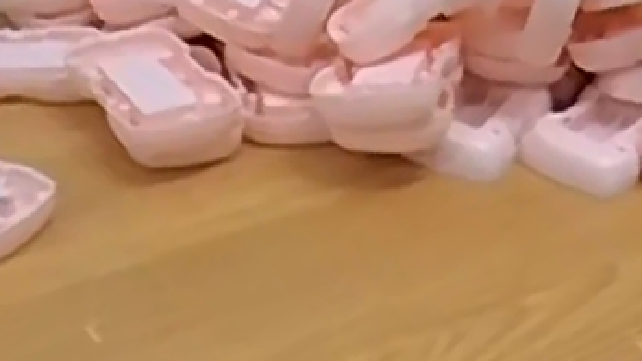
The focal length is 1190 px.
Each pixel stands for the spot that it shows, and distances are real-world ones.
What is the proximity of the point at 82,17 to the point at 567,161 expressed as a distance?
263 mm

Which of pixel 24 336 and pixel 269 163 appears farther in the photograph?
pixel 269 163

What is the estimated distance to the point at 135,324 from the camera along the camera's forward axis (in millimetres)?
446

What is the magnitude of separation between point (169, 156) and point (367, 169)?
0.297 ft

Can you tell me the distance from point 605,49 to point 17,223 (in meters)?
0.280

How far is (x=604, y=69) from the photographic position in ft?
1.872

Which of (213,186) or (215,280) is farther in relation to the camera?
(213,186)

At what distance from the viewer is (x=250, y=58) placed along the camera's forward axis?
569mm

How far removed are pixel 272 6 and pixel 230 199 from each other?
119mm

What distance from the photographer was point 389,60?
53.1 centimetres

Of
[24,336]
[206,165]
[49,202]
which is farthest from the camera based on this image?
[206,165]

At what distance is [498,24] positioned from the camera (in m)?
0.565

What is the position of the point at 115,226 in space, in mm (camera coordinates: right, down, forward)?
(-85, 19, 498)

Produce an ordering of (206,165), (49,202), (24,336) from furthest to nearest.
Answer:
(206,165)
(49,202)
(24,336)

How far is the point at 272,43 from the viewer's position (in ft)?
1.845

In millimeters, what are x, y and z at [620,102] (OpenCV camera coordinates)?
(148, -38, 582)

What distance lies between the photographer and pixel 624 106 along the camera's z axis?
1.909ft

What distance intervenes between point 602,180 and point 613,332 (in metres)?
0.104

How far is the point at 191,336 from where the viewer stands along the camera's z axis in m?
0.445

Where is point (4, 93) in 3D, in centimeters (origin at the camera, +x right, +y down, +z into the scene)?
(-15.3, -4.2, 58.1)

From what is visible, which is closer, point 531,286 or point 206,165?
point 531,286

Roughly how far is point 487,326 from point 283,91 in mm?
166

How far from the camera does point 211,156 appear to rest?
1.757 feet
